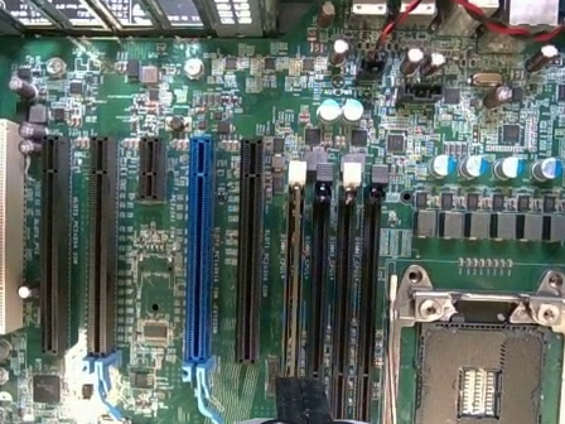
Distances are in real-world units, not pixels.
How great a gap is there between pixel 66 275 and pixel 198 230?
6.0 centimetres

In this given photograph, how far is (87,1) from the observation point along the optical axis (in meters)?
0.179

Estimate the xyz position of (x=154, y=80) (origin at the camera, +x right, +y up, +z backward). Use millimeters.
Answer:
(-52, 53, -204)

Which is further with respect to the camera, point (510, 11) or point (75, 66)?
point (75, 66)

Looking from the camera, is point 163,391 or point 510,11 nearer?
point 510,11

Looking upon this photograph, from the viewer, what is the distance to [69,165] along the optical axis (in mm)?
203

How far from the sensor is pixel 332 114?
7.78 inches

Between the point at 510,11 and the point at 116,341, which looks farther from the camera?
the point at 116,341

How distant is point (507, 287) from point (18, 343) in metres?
0.205

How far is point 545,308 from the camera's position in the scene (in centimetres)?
19.6

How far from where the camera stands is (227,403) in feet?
0.659

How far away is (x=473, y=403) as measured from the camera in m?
0.200

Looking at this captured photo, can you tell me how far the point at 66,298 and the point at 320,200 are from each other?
0.112m

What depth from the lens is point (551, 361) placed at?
0.202m

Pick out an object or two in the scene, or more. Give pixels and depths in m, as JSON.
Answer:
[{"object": "processor socket", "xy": [481, 385], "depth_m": 0.200}]

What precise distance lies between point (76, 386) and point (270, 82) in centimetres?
15.1

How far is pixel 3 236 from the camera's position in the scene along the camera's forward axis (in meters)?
0.189

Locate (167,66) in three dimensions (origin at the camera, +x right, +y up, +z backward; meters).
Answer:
(-0.047, 0.059, -0.206)
